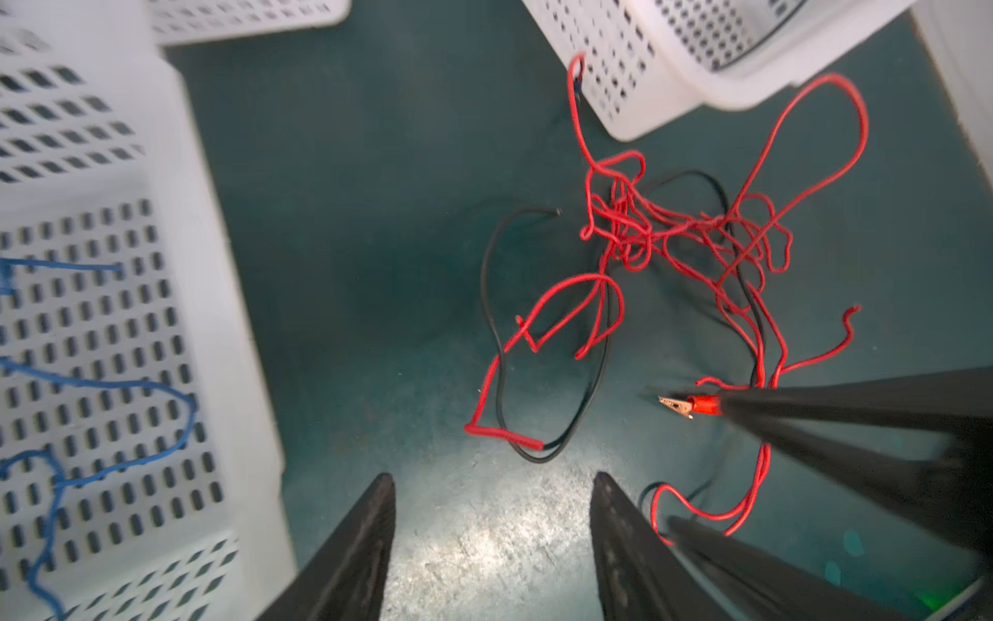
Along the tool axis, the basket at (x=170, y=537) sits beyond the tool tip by 5 cm.
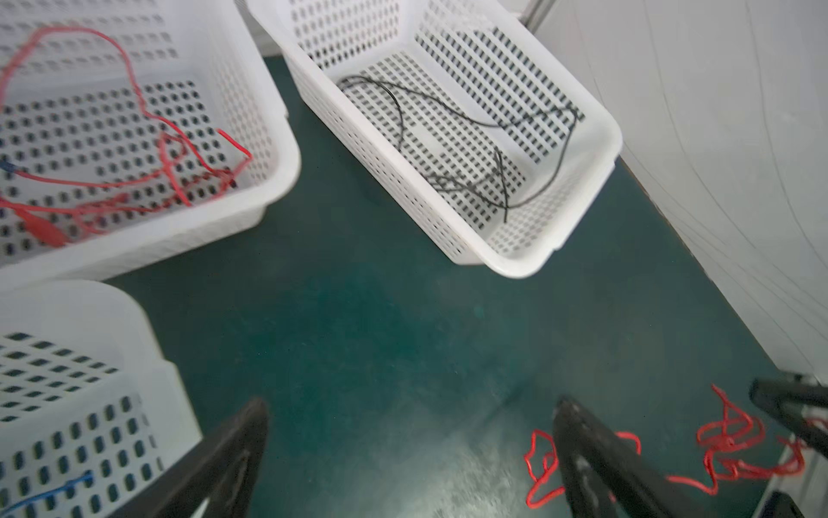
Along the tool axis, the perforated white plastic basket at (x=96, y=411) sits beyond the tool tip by 8 cm.
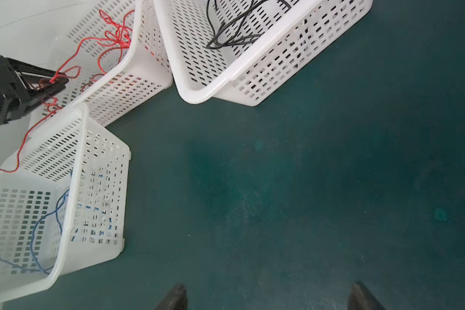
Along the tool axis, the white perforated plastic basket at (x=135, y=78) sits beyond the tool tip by 37 cm.
